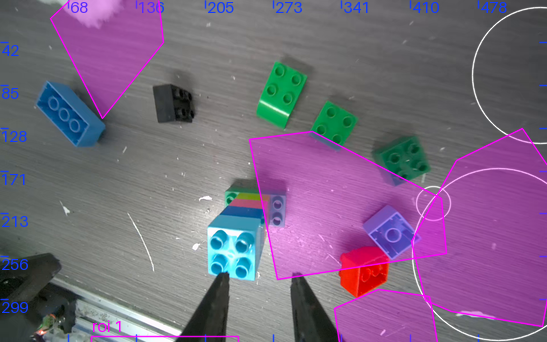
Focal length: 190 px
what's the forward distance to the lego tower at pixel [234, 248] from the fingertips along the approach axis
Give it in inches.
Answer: 0.9 inches
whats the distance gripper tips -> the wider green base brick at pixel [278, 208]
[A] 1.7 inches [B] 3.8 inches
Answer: [B] 3.8 inches
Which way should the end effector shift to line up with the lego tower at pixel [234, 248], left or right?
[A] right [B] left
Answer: [B] left
